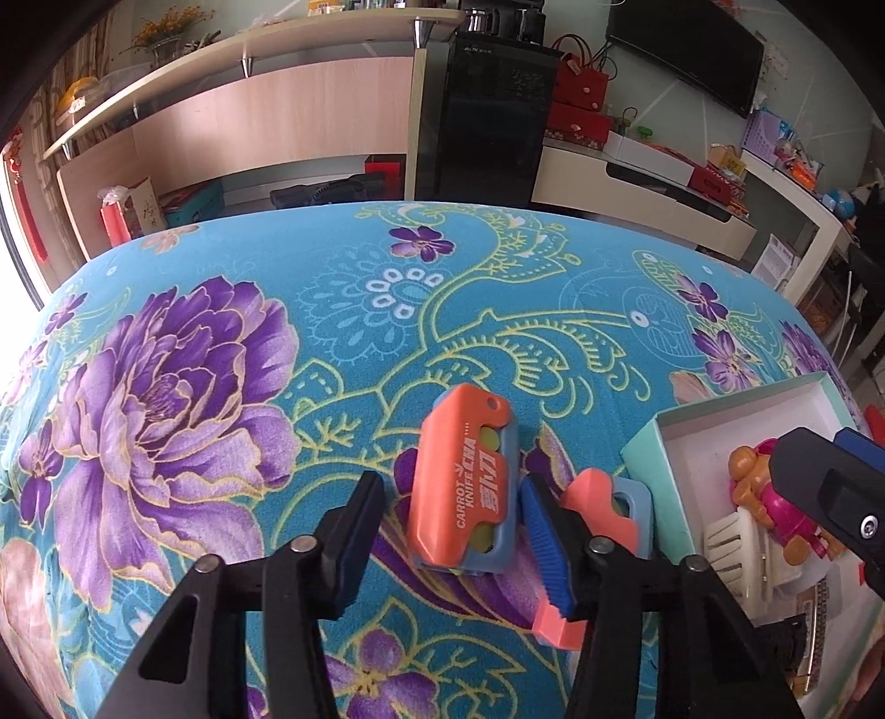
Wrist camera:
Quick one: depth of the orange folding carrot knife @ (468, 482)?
about 11.1 centimeters
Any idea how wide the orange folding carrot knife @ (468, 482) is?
about 3.8 centimeters
